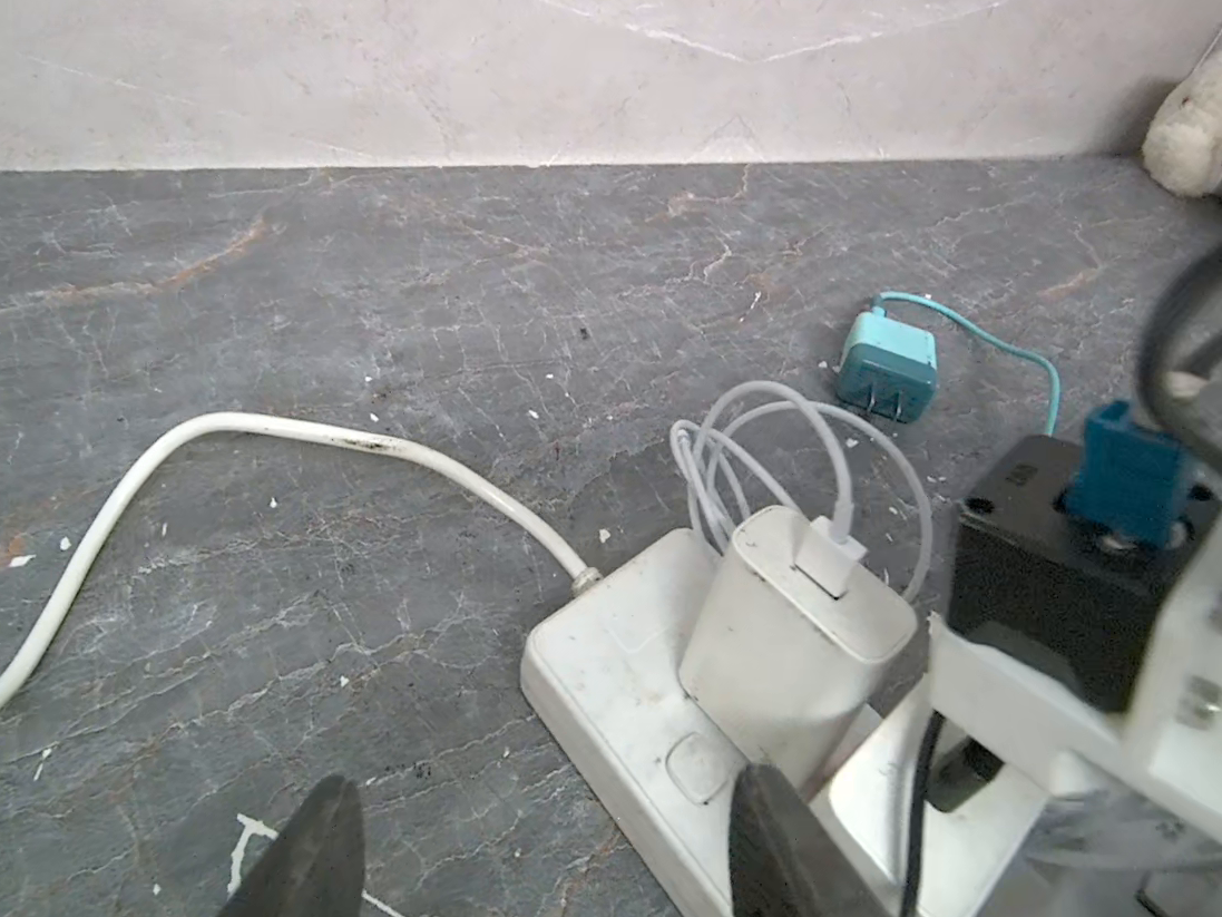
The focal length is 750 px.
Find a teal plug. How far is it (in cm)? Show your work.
Position in the image: (887, 361)
Endpoints: (842, 352), (936, 379)
Span in the image = sqrt((936 - 842)^2 + (379 - 352)^2) = 98 px
Actual span: about 4.5 cm
Distance = focal length * actual span / span in the image = 750 * 4.5 / 98 = 34.4 cm
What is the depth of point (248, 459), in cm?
31.2
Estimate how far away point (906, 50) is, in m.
0.568
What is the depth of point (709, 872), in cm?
19.9
